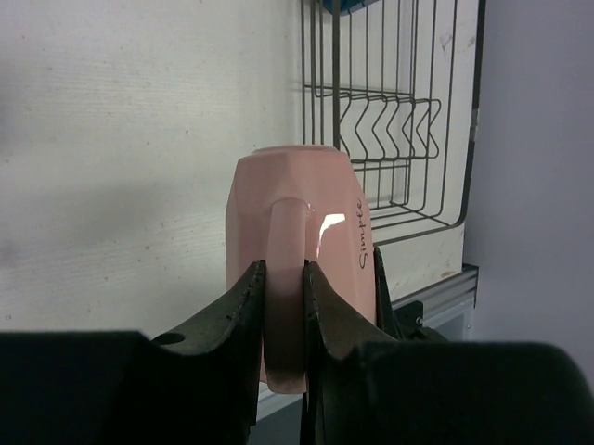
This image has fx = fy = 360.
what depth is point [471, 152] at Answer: 52.9 centimeters
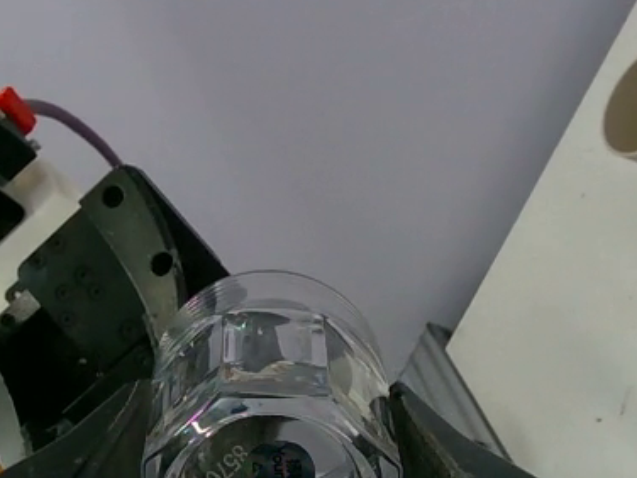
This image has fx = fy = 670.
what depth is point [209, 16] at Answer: 65.2 centimeters
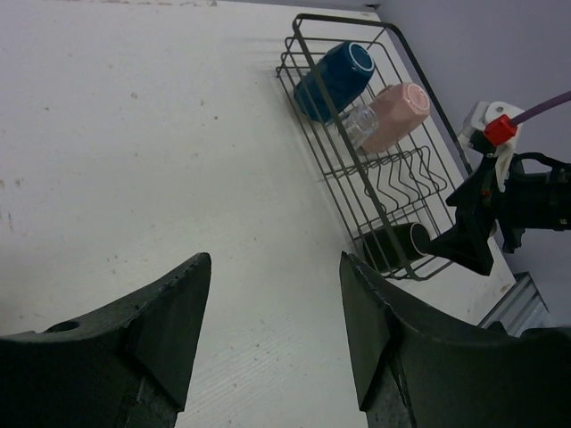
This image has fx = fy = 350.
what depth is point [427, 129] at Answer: 77.1 centimeters
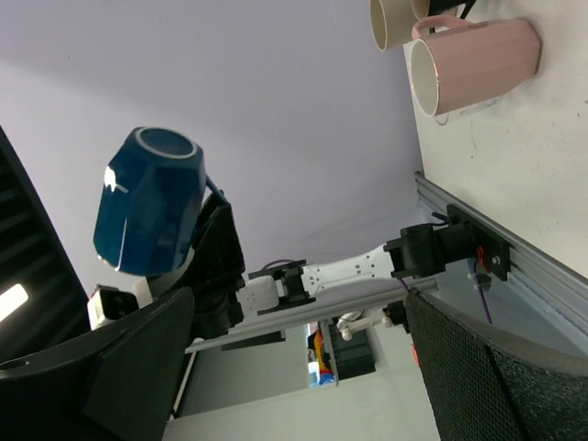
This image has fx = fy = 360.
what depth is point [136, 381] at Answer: 9.7 centimeters
